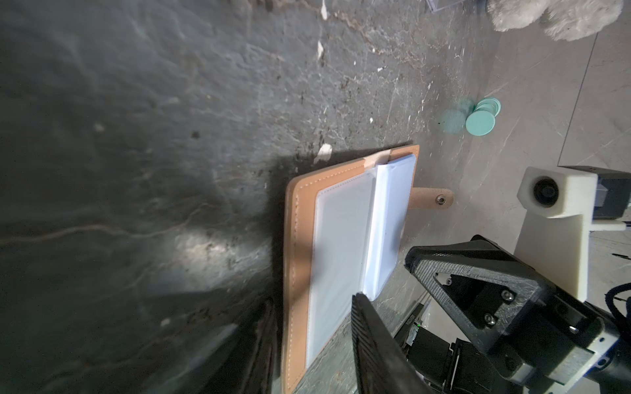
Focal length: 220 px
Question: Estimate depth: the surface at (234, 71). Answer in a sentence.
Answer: From where the picture was taken, the surface at (234, 71) is about 6 cm away.

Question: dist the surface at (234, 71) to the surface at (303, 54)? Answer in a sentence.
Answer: As the crow flies, the surface at (234, 71) to the surface at (303, 54) is 3 cm.

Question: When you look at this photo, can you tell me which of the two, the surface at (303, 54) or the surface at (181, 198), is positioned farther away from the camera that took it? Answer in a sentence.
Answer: Comparing the surface at (181, 198) and the surface at (303, 54), the more distant object is the surface at (303, 54).

